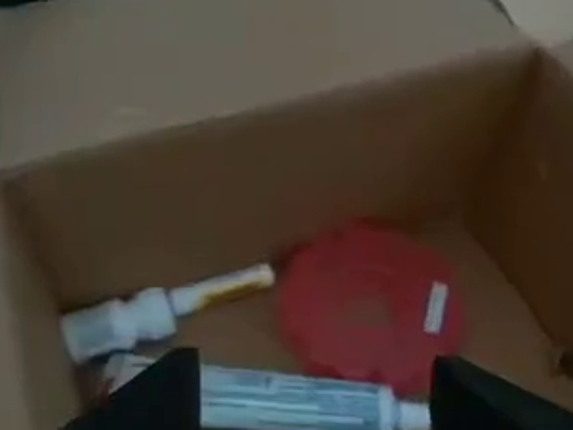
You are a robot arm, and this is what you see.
### If the red round disc were mistakenly moved to exactly where the white tube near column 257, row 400 is, would it shift to the left or right?
a) right
b) left
b)

### Which one, the white tube or the red round disc, is not the rightmost of the two?
a) the white tube
b) the red round disc
a)

### Is the small white bottle near column 105, row 330 most distant from the right or left edge of the photo?
a) left
b) right
b)

